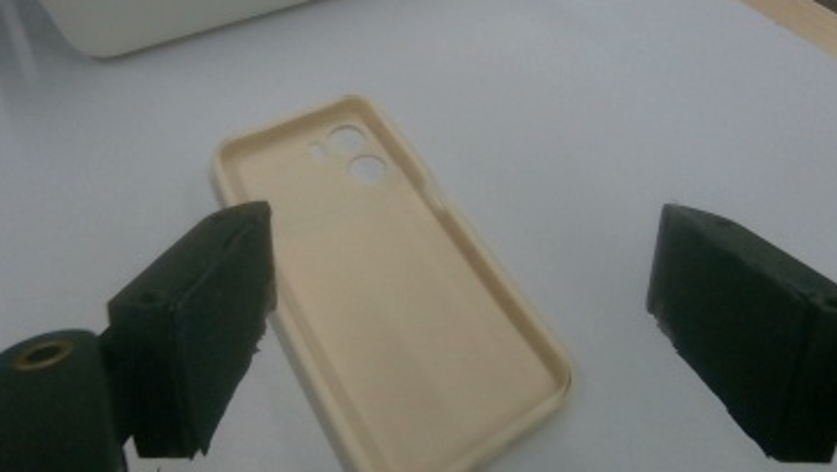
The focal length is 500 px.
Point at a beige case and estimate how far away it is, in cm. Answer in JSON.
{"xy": [433, 366], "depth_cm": 18.2}
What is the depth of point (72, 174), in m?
0.22
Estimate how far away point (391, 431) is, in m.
0.17
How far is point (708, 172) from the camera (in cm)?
24.6
